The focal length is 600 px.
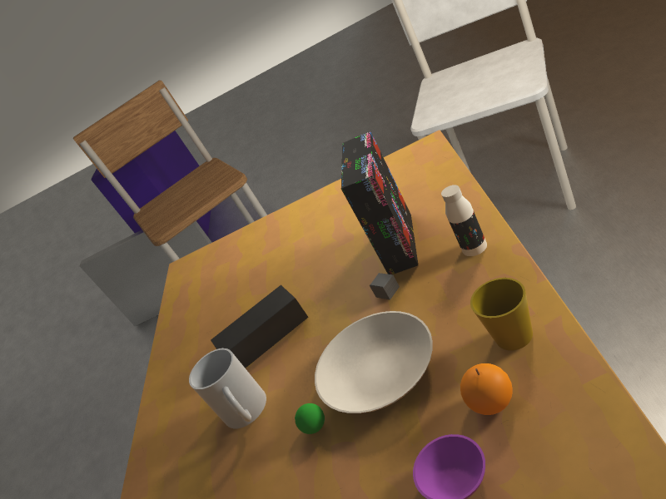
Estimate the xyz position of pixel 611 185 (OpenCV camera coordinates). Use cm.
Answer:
(94.1, -21.5, 203.3)

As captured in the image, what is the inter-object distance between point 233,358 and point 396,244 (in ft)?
1.09

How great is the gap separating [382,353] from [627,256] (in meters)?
1.16

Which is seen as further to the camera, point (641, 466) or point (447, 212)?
point (447, 212)

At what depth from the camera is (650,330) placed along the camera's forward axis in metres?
1.54

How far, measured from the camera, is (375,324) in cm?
94.9

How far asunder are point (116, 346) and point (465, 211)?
2.19m

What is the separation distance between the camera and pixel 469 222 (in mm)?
966

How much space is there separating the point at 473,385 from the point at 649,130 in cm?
182.5

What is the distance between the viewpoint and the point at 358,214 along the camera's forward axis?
99.2 cm

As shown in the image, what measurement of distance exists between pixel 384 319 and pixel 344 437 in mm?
197

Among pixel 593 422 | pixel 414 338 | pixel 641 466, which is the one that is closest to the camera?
pixel 641 466

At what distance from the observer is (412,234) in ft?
3.64

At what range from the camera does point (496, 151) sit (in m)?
2.52

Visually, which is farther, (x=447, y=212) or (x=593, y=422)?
(x=447, y=212)

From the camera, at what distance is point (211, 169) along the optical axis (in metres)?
2.54

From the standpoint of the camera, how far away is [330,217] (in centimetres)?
131.8

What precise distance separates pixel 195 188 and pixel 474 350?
182.8 centimetres

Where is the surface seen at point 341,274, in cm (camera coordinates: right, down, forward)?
(1.6, 4.8, 113.5)

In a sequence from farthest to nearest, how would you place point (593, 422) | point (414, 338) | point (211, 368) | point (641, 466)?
point (211, 368) > point (414, 338) > point (593, 422) > point (641, 466)

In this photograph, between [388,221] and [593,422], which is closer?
[593,422]

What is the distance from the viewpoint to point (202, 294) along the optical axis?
1.32 meters

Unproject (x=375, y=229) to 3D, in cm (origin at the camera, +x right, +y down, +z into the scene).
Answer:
(7.1, -3.3, 100.9)
